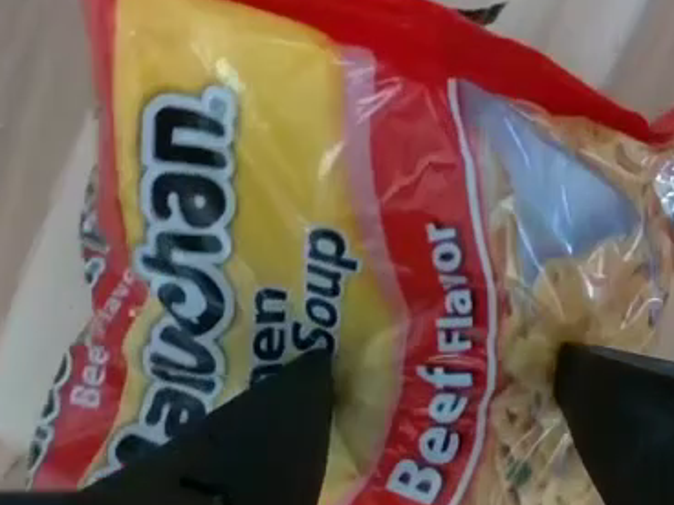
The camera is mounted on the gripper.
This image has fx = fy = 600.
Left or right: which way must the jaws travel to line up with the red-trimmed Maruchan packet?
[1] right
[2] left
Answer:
[2] left
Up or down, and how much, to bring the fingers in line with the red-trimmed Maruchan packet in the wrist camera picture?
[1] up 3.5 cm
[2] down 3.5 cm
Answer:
[1] up 3.5 cm
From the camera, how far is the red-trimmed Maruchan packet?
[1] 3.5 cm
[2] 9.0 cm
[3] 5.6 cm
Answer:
[2] 9.0 cm
